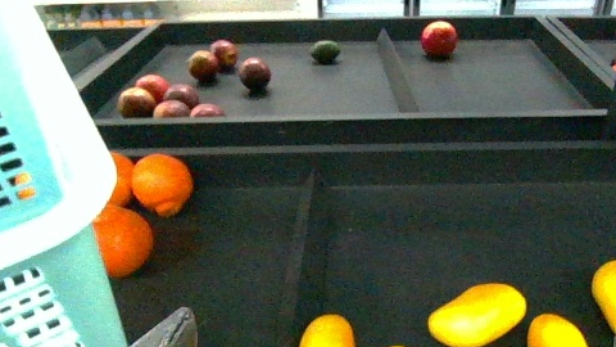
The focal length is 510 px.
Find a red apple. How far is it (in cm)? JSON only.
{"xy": [438, 39], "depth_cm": 142.0}
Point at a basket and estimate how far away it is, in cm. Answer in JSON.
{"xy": [18, 160], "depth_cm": 42.2}
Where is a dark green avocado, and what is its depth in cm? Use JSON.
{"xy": [325, 52], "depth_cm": 142.8}
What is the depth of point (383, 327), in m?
0.63
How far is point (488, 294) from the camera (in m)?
0.61
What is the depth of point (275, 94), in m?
1.25
